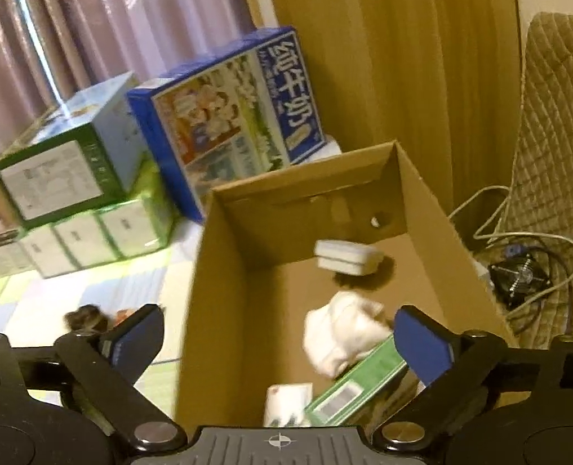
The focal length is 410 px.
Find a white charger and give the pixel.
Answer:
(348,257)

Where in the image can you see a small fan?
[520, 277]

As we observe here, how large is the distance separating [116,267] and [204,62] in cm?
34.0

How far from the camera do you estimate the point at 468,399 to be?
69 mm

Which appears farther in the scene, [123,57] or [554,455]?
[123,57]

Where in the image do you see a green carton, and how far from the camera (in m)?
[354, 389], 0.307 m

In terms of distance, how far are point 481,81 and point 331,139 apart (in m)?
0.361

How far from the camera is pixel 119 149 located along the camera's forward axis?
58.4cm

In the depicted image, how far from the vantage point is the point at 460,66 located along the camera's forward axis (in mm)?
760

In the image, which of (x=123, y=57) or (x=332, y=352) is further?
(x=123, y=57)

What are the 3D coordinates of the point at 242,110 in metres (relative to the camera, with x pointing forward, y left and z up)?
(0.621, 0.066, 0.184)

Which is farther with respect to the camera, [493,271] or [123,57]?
[123,57]

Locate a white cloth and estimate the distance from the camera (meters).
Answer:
[342,333], 0.365 meters

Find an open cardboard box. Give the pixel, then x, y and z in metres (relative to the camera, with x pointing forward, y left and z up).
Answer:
(218,271), at (0.419, 0.067, -0.039)

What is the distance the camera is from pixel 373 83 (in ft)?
2.483

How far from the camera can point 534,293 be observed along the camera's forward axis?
0.728m

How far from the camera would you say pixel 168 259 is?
60.8 centimetres

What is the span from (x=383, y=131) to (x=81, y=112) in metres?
0.563

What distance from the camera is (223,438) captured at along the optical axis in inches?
2.27

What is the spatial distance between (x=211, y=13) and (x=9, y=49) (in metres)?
0.814

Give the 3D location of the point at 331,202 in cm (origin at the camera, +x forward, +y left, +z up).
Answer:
(47.9, -5.1, 3.3)

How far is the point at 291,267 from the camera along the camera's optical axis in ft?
1.714
